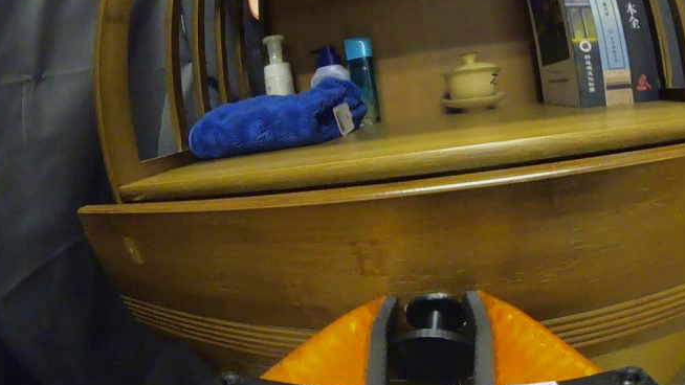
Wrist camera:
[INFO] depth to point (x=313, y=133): 33 centimeters
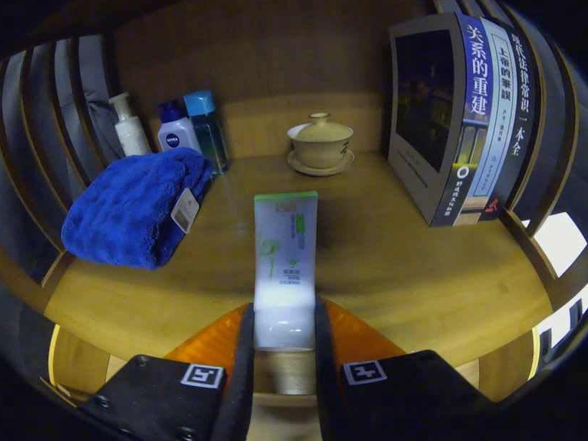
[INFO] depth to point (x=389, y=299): 21 centimeters
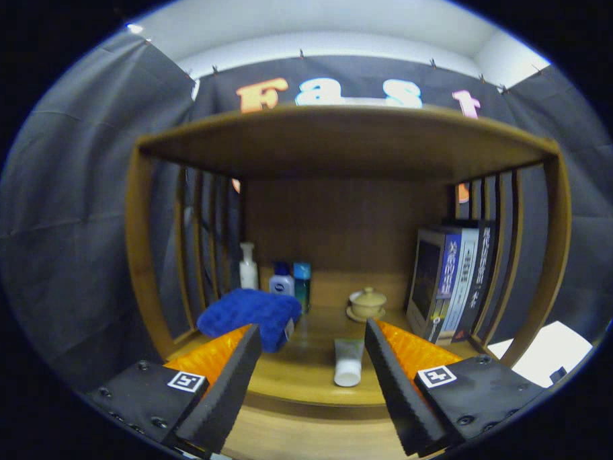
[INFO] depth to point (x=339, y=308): 59 centimeters
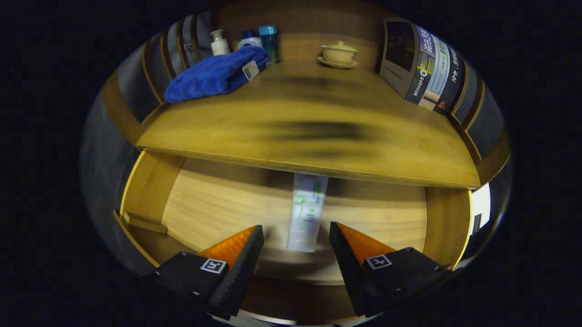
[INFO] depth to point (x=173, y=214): 19 centimeters
